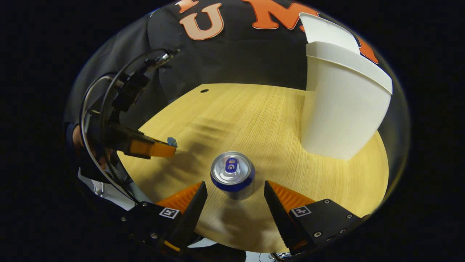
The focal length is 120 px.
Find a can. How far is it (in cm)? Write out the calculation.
Pixel: (233, 168)
Edge pixels: (210, 172), (254, 177)
Apparent span = √((254 − 210)² + (177 − 172)²) = 44 px
Actual span ≈ 5.7 cm
Distance from the camera = focal length × actual span ÷ apparent span = 120 × 5.7 ÷ 44 = 15.5 cm
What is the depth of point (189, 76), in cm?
63.6
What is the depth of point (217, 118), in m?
0.414
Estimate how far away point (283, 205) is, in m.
0.082
